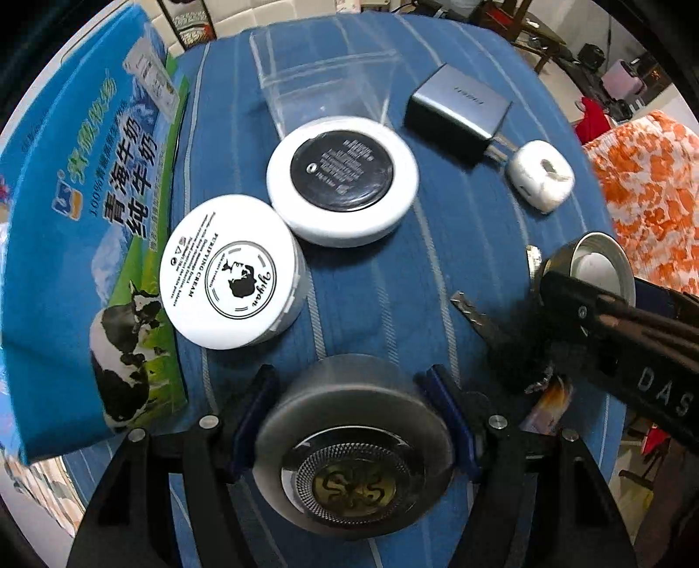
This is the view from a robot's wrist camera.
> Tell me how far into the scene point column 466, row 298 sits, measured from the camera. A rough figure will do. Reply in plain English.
In camera coordinates, point column 466, row 298 has a depth of 136 mm.
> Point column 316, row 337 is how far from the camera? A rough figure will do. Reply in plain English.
As far as I can tell, point column 316, row 337 is 133 mm from the camera.
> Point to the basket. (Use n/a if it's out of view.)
n/a
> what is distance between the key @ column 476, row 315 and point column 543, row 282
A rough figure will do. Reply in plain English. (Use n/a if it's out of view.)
Point column 543, row 282 lies at a distance from the key @ column 476, row 315 of about 42 mm.
